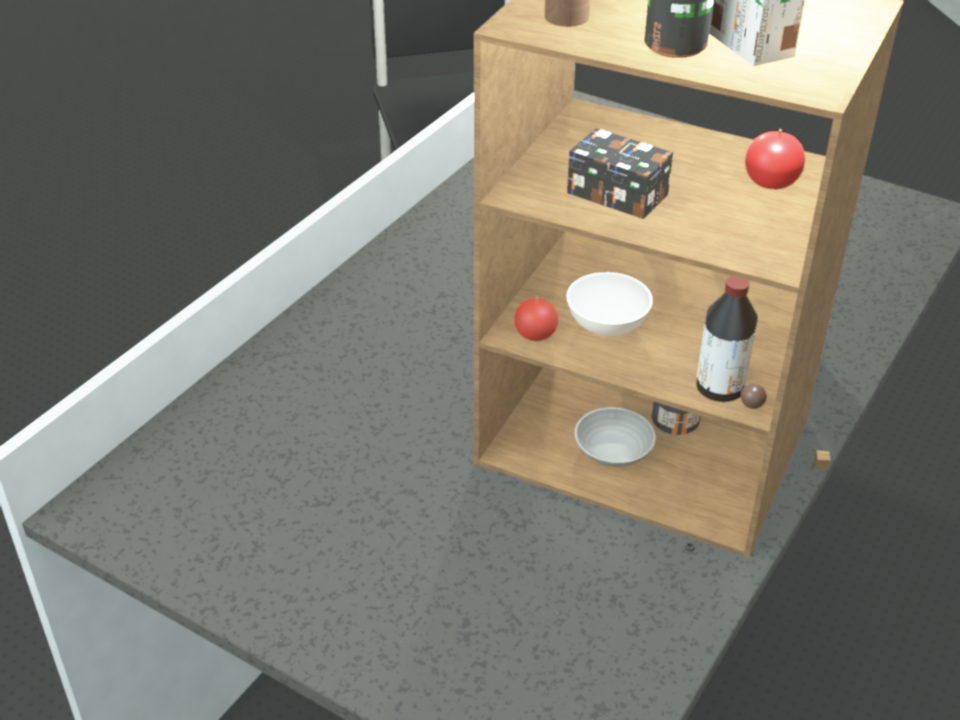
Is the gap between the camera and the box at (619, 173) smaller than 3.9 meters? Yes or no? yes
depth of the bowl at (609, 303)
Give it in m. roughly 1.84 meters
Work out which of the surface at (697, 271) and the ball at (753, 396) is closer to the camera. the ball at (753, 396)
